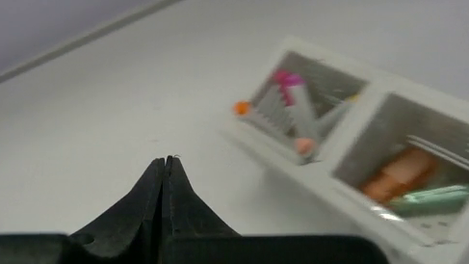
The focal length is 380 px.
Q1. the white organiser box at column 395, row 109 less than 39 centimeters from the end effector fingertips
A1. Yes

